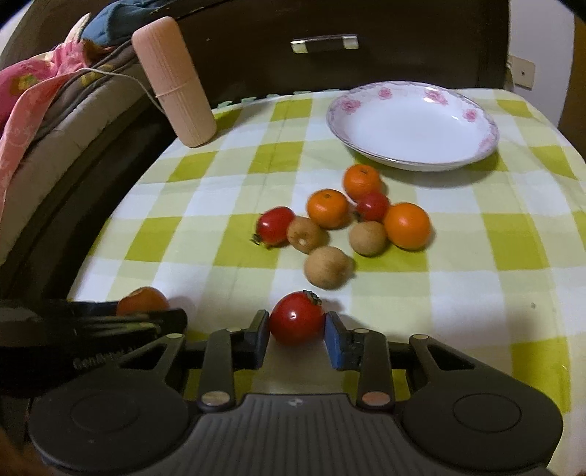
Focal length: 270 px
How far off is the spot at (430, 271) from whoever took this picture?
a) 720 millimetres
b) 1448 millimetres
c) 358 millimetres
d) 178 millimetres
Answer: d
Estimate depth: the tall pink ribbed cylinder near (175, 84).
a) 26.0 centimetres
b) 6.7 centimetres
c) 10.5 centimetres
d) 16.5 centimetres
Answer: a
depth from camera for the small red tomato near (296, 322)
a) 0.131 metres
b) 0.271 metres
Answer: a
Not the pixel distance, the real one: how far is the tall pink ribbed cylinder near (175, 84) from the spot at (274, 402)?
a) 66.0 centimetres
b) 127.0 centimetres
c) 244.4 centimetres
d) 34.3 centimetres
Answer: d
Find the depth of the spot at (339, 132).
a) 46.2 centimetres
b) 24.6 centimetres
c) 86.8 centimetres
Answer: b
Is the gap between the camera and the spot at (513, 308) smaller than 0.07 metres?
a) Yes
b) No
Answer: b
